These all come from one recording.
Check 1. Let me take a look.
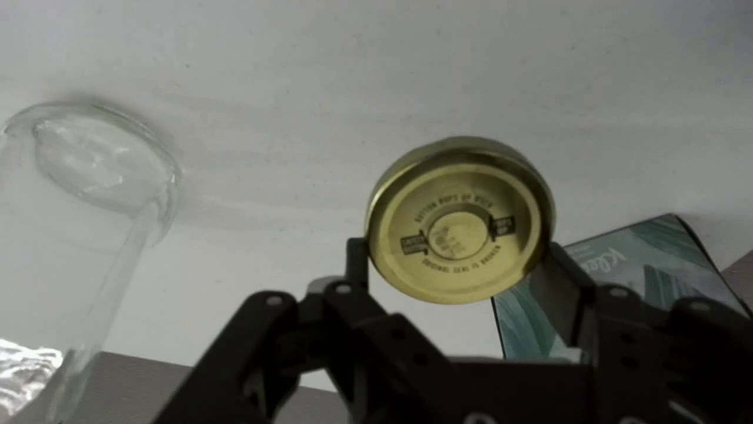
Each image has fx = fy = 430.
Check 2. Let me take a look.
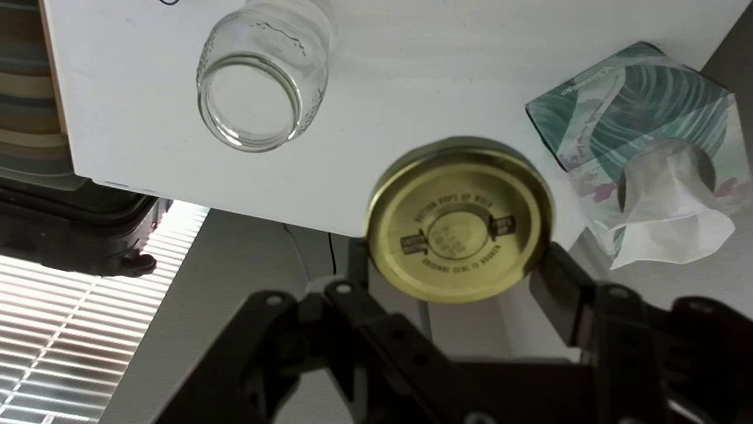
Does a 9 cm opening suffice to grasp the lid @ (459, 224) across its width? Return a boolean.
True
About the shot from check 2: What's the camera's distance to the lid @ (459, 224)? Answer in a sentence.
The photo places the lid @ (459, 224) at a depth of 15.0 cm.
